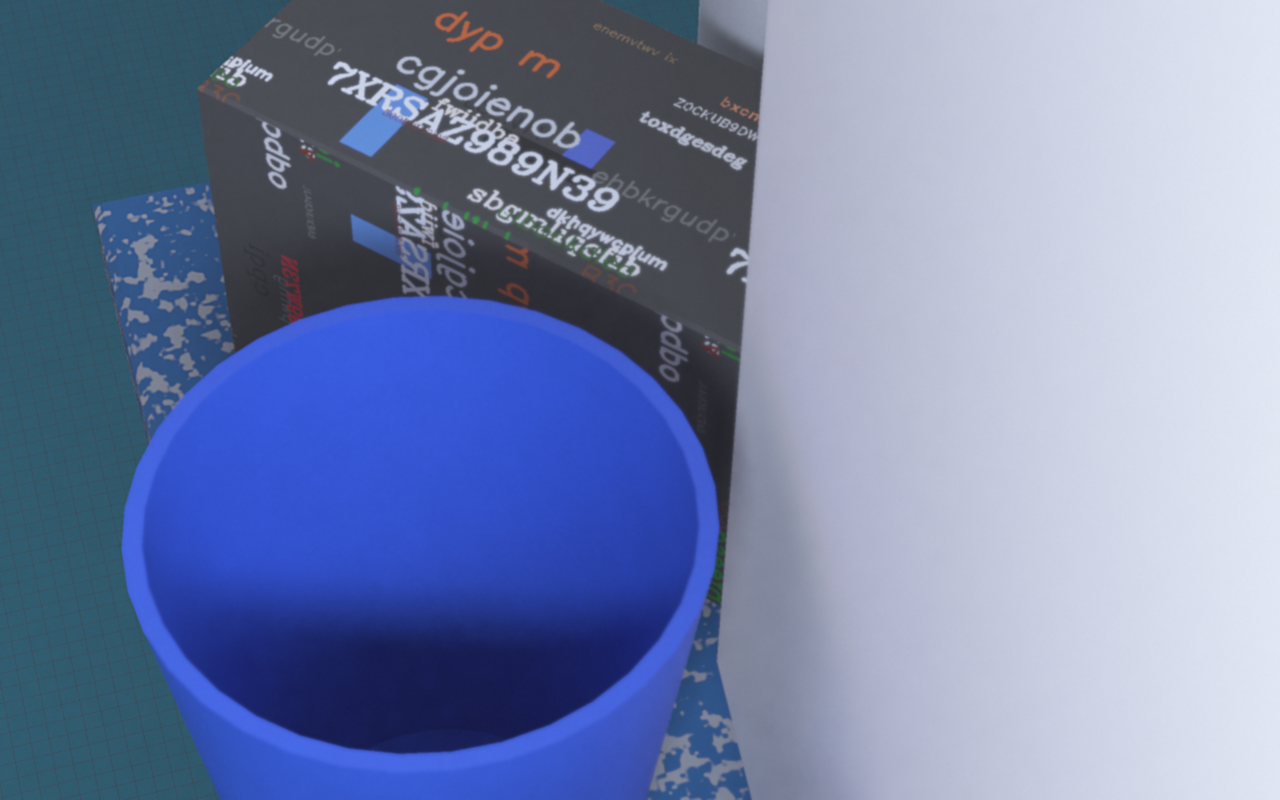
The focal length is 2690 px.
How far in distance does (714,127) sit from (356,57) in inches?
2.80

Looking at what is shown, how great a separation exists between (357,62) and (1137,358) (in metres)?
0.293

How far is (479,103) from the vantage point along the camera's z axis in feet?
1.678

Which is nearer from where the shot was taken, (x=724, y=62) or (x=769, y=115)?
(x=769, y=115)

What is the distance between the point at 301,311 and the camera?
54.7 centimetres

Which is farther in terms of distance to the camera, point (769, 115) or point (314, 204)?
point (314, 204)

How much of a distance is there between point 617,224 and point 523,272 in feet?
0.064

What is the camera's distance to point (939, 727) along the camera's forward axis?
347 mm

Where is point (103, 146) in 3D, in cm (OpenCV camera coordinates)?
(-32.6, -15.4, 163.4)

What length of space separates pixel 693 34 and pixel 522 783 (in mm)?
1348

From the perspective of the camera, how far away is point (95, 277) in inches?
61.63

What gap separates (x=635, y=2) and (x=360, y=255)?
48.38 inches

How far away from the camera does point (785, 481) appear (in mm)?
430

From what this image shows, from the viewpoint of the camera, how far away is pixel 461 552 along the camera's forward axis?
477 mm

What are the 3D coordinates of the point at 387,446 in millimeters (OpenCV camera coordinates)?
(-43, 8, 457)

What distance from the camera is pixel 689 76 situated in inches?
20.37

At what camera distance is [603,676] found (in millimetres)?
476

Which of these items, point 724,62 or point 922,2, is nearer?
point 922,2

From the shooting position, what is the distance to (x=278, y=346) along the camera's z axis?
0.433m

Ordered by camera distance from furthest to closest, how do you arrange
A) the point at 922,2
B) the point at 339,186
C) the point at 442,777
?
the point at 339,186 > the point at 442,777 > the point at 922,2

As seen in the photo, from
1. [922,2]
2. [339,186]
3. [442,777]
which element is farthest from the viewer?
[339,186]

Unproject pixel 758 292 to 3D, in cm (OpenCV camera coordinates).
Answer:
(1.9, -1.7, 43.1)

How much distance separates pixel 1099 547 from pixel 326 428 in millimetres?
206
